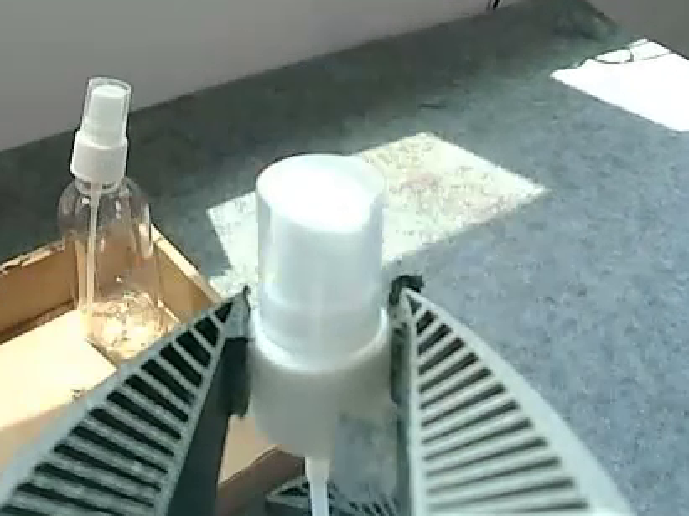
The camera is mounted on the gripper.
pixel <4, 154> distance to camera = 47.5 centimetres.
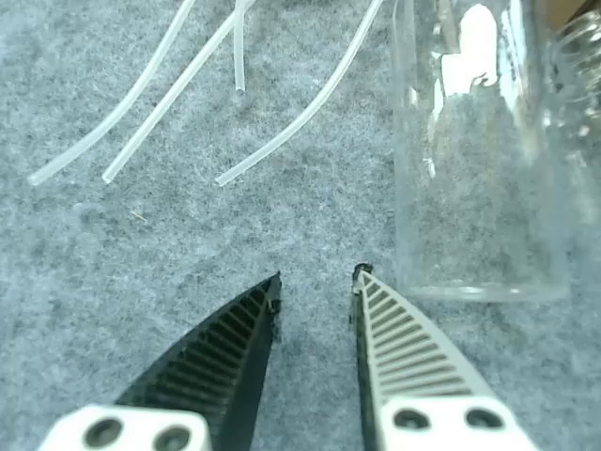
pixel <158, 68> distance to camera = 14.7 centimetres.
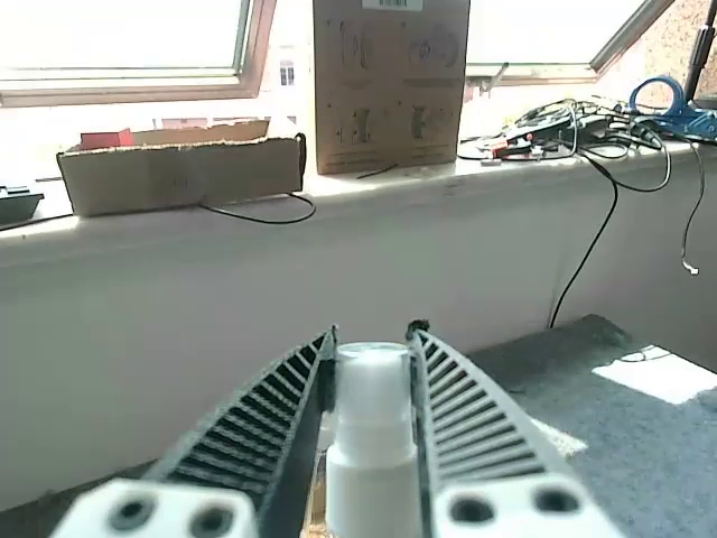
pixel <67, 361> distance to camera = 44.1 centimetres.
